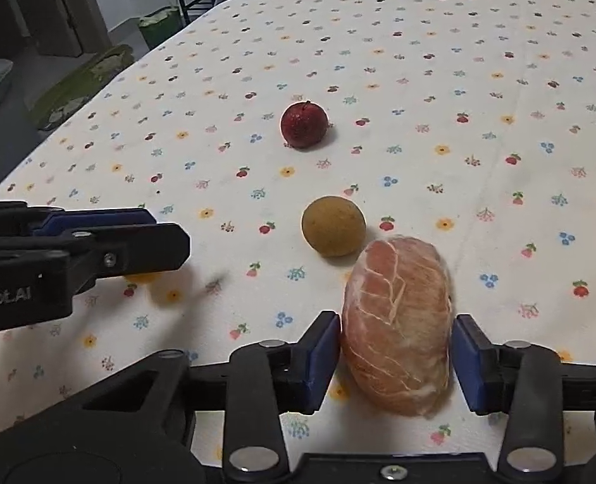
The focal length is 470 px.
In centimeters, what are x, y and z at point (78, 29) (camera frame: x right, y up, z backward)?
(-139.3, 122.7, -244.1)

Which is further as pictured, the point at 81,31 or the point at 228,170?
the point at 81,31

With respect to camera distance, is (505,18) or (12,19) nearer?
(505,18)

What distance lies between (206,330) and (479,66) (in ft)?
0.771

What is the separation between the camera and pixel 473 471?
2.15 inches

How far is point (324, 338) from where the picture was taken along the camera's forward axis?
4.85 inches

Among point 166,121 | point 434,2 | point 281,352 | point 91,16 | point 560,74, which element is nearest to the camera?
point 281,352

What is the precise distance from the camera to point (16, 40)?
293.5 cm

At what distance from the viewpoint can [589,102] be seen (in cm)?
23.4

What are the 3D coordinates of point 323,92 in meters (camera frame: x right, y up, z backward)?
(0.015, 0.095, -0.292)

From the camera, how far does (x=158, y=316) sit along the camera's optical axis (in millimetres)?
204

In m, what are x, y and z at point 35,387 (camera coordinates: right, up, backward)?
(-0.128, -0.069, -0.192)

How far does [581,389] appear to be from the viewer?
0.079 m

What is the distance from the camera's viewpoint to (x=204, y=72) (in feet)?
1.149

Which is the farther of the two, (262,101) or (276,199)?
(262,101)

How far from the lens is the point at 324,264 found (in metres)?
0.202

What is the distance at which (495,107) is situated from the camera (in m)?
0.246

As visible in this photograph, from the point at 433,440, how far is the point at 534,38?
0.974ft

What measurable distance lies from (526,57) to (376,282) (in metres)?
0.232

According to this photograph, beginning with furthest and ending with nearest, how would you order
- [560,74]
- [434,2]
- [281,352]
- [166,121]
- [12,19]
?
[12,19]
[434,2]
[166,121]
[560,74]
[281,352]

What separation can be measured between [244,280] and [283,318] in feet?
0.093

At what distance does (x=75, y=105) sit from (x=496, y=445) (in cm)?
238.0

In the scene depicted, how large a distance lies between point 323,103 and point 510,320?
0.180 metres
